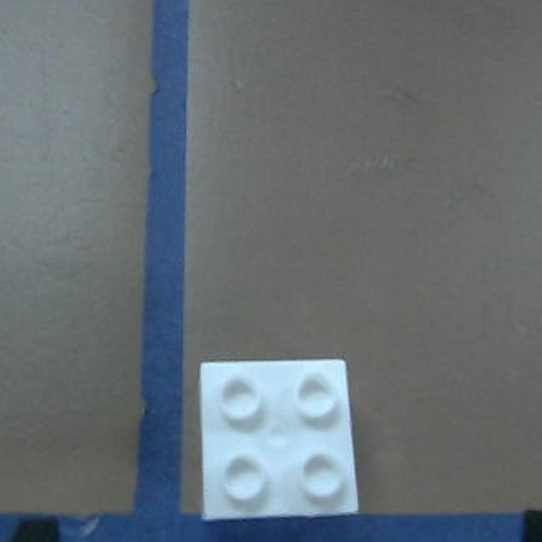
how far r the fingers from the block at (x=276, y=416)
~0.024 m
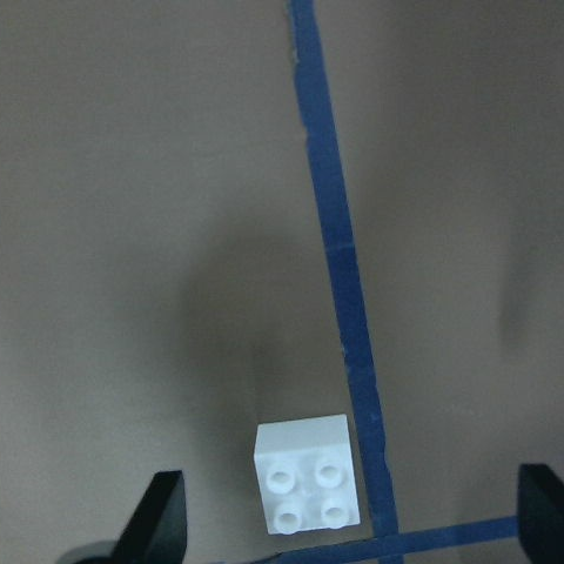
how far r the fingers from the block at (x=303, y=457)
~0.025 m
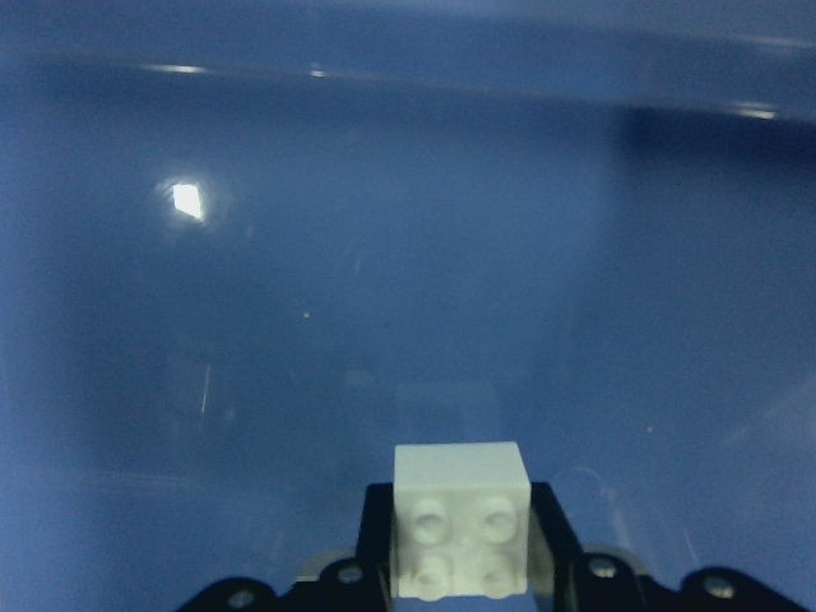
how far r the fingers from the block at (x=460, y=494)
~0.029 m
